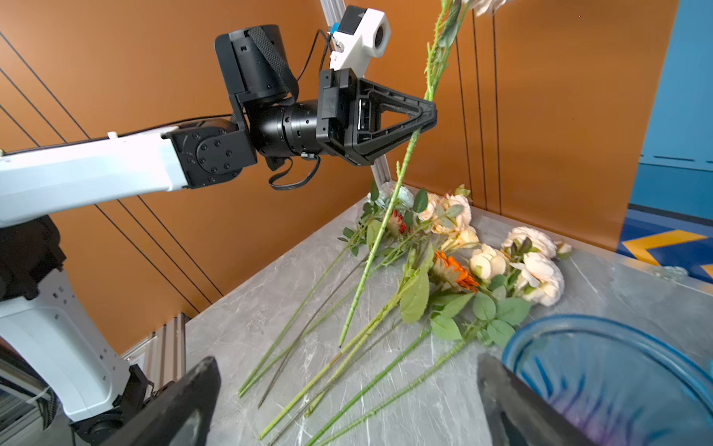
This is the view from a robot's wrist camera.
Which sits closer to the camera, the spot at pixel 453,51 or the spot at pixel 649,417, in this frame? the spot at pixel 649,417
The spot at pixel 613,206 and the spot at pixel 165,204: which one is nearer to the camera? the spot at pixel 613,206
What is the distance between the camera and the spot at pixel 401,297? approximately 49.6 centimeters
How far away does the spot at pixel 640,163 sit from the point where this was shot? approximately 38.8 centimeters
From the camera, how far is the spot at pixel 509,246? approximately 47.2 centimeters
